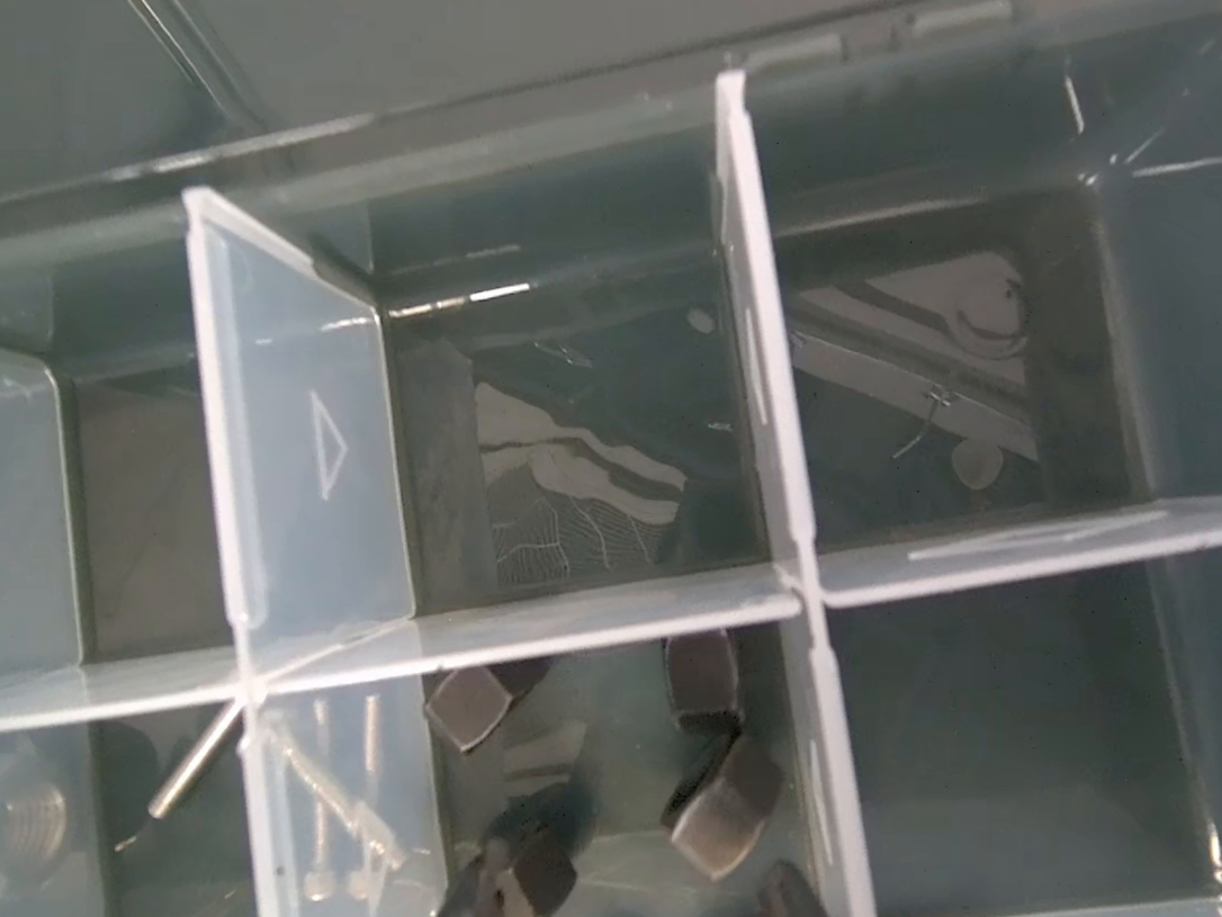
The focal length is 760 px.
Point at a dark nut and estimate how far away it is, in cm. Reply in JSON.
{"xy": [721, 802], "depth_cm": 13.4}
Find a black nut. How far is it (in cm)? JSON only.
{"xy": [474, 694], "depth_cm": 13.2}
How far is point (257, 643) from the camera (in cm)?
10.0
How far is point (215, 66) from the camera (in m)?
0.164
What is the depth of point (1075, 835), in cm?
13.7
